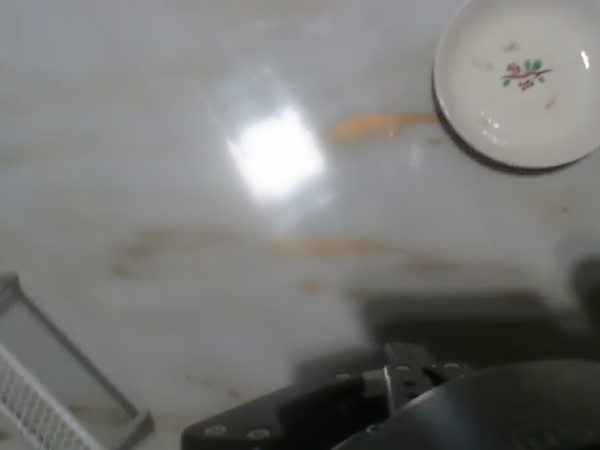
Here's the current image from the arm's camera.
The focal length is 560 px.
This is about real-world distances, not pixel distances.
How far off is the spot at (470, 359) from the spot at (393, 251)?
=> The distance from the spot at (393, 251) to the spot at (470, 359) is 7.3 centimeters.
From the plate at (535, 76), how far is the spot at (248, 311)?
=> distance from the plate at (535, 76) to the spot at (248, 311) is roughly 20.4 centimeters
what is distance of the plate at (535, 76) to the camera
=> The plate at (535, 76) is at a depth of 30.7 centimeters.
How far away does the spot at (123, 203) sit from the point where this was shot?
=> Seen from the camera, the spot at (123, 203) lies at a depth of 32.0 centimeters.
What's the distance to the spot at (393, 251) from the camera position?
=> From the viewpoint of this photo, the spot at (393, 251) is 31.3 centimeters away.
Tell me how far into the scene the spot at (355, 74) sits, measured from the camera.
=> The camera sees the spot at (355, 74) at a depth of 31.3 centimeters.
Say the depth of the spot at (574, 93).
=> In this image, the depth of the spot at (574, 93) is roughly 30.6 centimeters.
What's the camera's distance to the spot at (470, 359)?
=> By my estimate, the spot at (470, 359) is 31.2 centimeters from the camera.
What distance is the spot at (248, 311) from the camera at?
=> From where the picture was taken, the spot at (248, 311) is about 31.8 centimeters away.
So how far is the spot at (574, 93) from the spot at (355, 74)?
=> The distance of the spot at (574, 93) from the spot at (355, 74) is about 11.9 centimeters.
